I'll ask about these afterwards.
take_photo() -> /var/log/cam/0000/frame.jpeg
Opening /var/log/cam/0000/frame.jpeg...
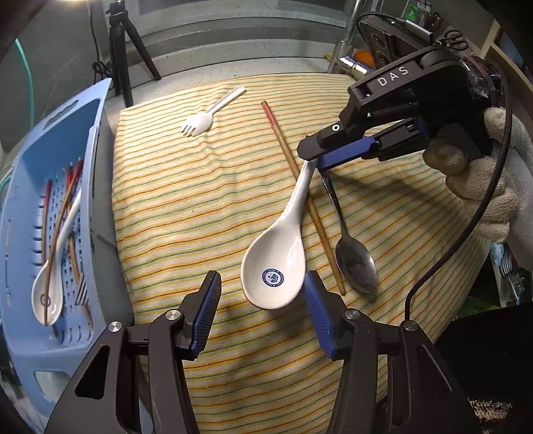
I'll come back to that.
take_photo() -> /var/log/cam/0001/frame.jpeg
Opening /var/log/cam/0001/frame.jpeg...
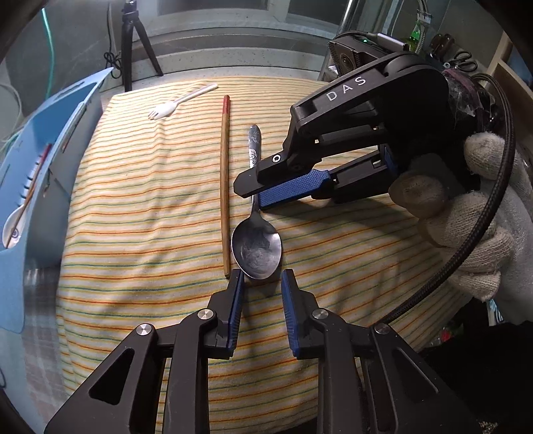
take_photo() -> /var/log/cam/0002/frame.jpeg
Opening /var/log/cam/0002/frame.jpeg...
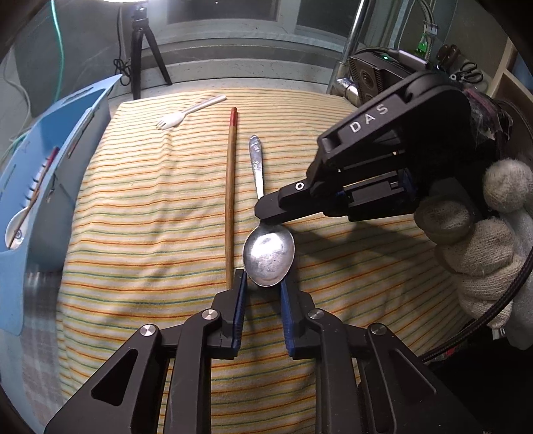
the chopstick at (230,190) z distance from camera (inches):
6.4
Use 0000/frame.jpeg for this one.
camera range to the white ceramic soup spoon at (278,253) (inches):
5.5
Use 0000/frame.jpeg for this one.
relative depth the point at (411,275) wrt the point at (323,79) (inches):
-4.7
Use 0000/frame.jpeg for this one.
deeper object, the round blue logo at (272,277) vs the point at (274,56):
point at (274,56)
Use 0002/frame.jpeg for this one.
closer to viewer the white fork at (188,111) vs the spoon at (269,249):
spoon
